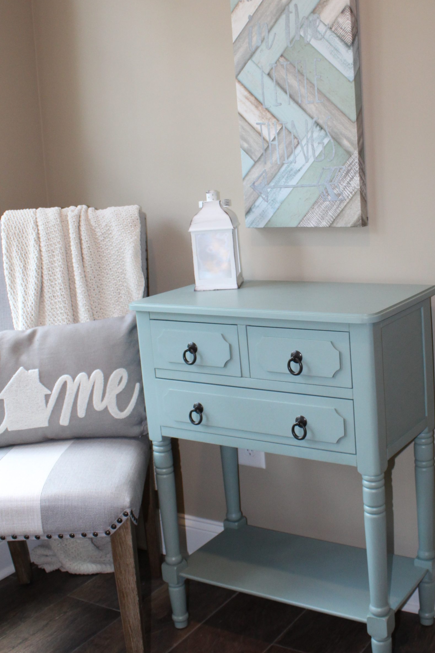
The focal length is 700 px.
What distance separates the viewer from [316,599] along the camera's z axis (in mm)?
1601

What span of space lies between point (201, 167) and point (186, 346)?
0.61 m

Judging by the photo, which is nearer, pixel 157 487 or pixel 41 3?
pixel 157 487

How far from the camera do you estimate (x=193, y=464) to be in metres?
2.19

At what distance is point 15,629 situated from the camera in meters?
1.91

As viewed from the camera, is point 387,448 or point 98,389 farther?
point 98,389

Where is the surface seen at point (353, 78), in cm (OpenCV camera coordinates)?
(32, -58, 164)

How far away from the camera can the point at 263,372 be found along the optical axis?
59.3 inches

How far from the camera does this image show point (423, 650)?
165 cm

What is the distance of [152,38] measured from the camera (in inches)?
78.4

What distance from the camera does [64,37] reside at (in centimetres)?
219

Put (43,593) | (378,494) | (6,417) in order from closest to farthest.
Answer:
(378,494)
(6,417)
(43,593)

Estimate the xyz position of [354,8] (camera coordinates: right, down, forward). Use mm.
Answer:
(323, -747, 1629)

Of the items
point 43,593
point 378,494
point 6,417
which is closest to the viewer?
point 378,494

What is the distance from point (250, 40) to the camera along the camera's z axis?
70.1 inches

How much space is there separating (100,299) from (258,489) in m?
0.72

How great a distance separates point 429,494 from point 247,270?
0.76 metres

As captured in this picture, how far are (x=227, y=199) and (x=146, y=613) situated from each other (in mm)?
1146

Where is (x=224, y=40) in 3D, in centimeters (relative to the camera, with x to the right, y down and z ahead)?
(2, -77, 186)

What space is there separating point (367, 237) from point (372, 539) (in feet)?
2.38

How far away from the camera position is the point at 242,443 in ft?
5.17

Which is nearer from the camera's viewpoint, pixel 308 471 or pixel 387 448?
pixel 387 448

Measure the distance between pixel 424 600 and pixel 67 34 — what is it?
6.32ft
